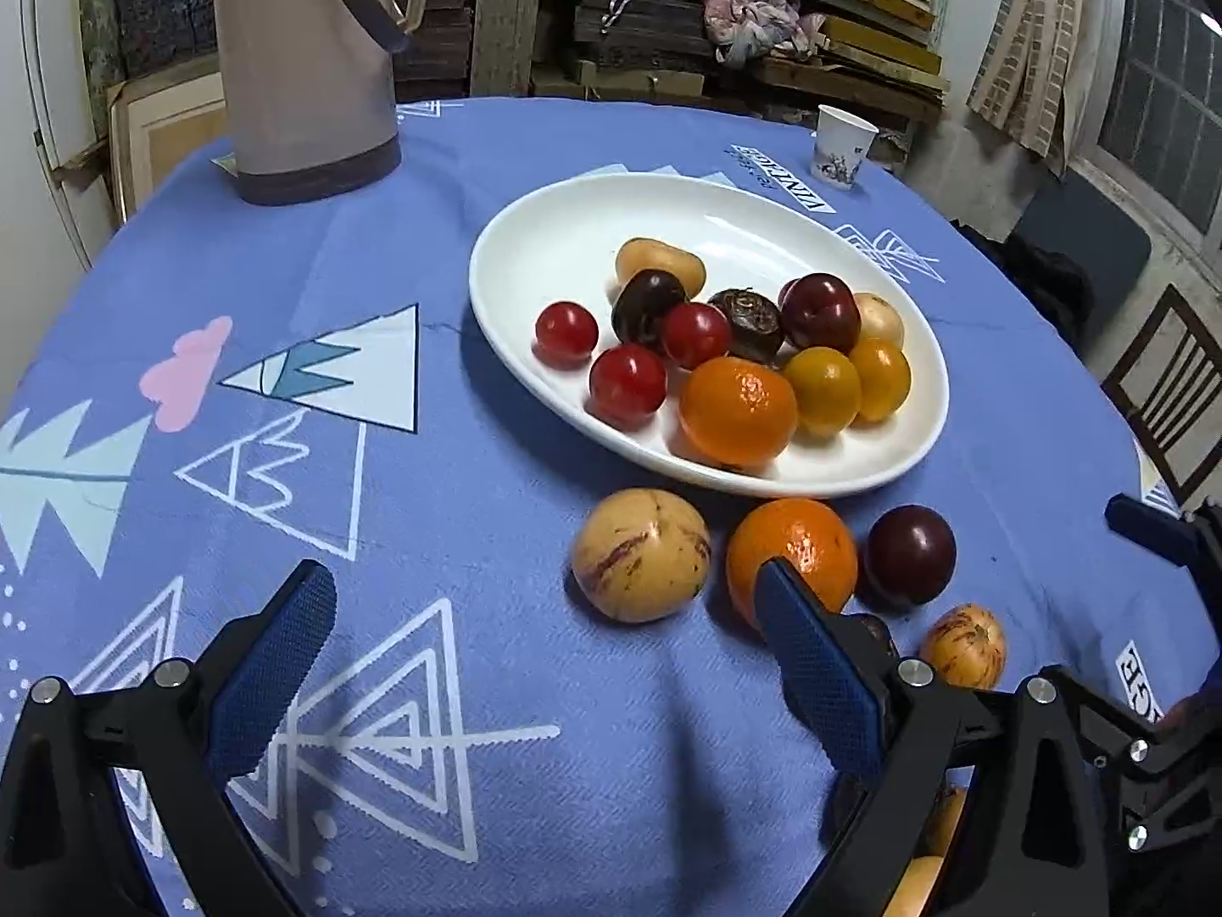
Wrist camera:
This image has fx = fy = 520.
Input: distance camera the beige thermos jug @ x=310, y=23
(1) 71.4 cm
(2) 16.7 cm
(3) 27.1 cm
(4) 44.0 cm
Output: 3
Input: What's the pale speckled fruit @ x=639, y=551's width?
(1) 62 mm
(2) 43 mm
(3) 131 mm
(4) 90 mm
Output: 2
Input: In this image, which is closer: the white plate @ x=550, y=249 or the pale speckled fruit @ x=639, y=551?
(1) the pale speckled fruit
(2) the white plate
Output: 1
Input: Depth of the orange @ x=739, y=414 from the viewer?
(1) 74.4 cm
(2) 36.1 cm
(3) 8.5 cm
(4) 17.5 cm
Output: 4
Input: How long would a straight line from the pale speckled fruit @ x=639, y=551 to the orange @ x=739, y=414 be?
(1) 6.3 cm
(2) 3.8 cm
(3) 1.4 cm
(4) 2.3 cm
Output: 1
